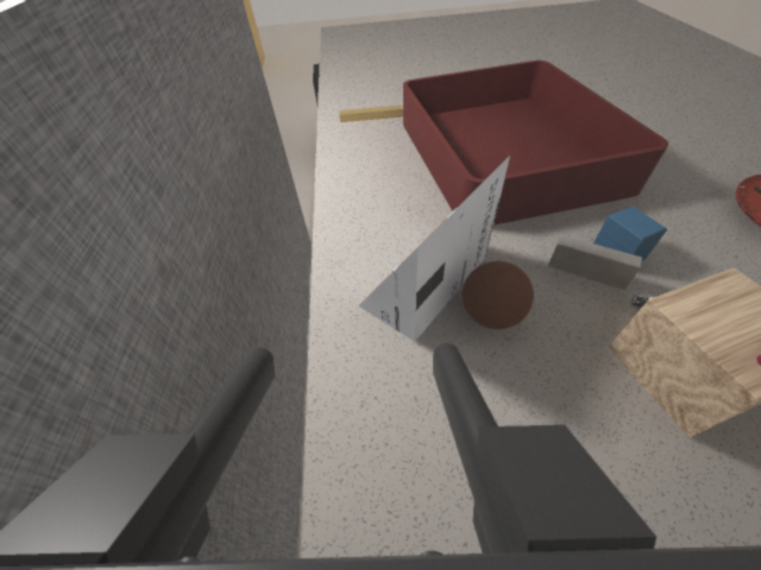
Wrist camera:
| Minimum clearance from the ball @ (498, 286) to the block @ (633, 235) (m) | 0.13 |
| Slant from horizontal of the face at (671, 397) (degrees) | 90 |
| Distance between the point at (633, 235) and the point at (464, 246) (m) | 0.19 |
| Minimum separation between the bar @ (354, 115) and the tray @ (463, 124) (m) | 0.02 |
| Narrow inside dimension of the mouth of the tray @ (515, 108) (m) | 0.25 |
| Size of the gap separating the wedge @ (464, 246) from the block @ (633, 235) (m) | 0.13 |
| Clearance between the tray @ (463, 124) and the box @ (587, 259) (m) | 0.07 |
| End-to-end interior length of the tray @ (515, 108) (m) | 0.30 |
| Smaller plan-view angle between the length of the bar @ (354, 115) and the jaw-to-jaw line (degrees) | 3 |
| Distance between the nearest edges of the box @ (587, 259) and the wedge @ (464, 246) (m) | 0.07 |
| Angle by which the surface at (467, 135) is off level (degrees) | 0 |
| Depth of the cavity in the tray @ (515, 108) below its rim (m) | 0.06 |
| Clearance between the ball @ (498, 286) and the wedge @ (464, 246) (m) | 0.01 |
